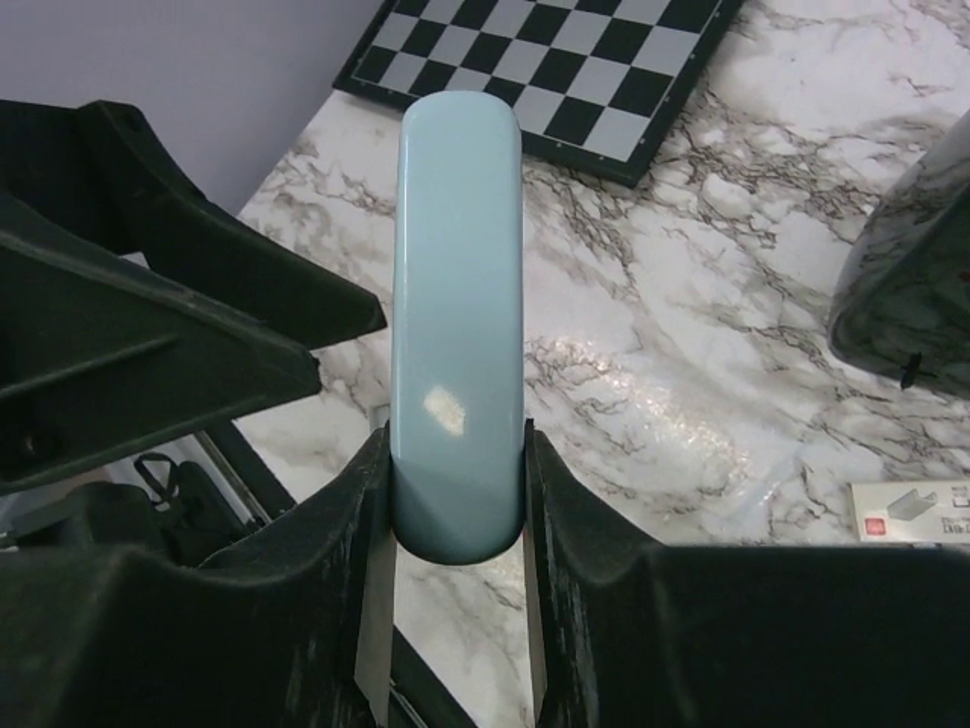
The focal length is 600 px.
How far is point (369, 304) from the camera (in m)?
0.21
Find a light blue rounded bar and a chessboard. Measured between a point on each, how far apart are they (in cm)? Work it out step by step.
Light blue rounded bar: pixel (456, 360), depth ~ 12.3 cm
Chessboard: pixel (594, 75), depth ~ 43.8 cm
Difference across the image ~ 23.1 cm
Depth difference = 43.8 - 12.3 = 31.5 cm
Distance = sqrt(difference across the image**2 + depth difference**2) = sqrt(23.1**2 + 31.5**2) = 39.1 cm
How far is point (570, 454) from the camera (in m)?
0.39
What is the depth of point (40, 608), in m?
0.03
